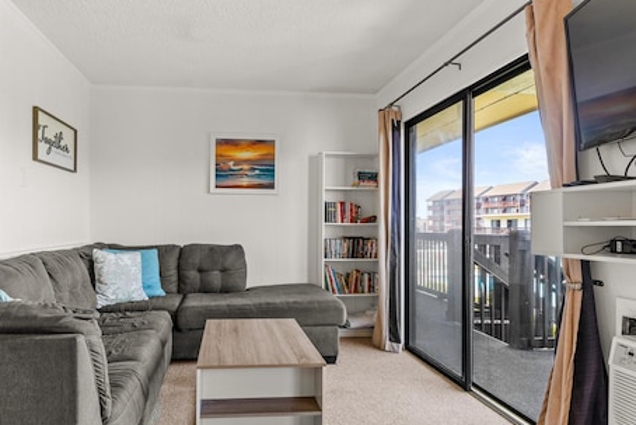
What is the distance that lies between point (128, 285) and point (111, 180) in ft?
4.46

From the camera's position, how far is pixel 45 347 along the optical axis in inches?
44.9

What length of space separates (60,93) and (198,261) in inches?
72.7

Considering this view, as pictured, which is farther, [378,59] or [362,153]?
[362,153]

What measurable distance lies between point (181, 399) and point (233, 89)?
3.03m

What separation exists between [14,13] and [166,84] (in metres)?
1.62

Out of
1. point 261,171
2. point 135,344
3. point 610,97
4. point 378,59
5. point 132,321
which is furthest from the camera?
point 261,171

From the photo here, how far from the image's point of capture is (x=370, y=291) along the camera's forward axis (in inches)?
174

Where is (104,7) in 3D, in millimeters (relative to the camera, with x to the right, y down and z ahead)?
(-1366, -1300, 2658)

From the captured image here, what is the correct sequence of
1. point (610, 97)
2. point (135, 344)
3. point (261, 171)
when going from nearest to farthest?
point (610, 97) < point (135, 344) < point (261, 171)

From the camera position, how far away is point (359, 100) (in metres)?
4.75

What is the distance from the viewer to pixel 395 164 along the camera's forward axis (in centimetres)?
409

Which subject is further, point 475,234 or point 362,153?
point 362,153

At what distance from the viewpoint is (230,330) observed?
8.16 feet

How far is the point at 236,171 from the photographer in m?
4.38

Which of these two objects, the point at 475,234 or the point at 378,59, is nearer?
the point at 475,234

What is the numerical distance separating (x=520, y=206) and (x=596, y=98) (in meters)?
0.88

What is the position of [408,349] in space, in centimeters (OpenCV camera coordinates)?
(80, 126, 396)

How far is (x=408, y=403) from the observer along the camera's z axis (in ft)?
9.06

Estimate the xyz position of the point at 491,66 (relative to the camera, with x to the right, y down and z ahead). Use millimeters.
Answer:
(1036, -882, 2828)

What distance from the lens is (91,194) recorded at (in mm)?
4098

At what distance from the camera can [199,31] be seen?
10.0 feet

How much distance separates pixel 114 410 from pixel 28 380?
1.28 ft
